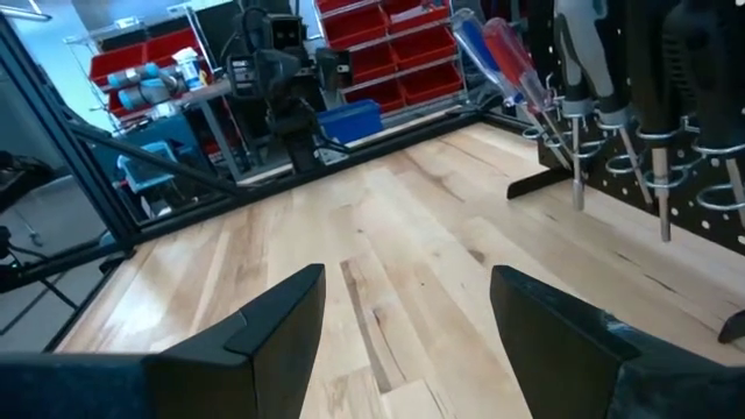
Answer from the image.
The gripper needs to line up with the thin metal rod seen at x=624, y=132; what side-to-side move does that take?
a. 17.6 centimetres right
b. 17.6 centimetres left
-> a
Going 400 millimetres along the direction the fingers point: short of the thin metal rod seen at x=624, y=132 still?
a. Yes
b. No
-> b
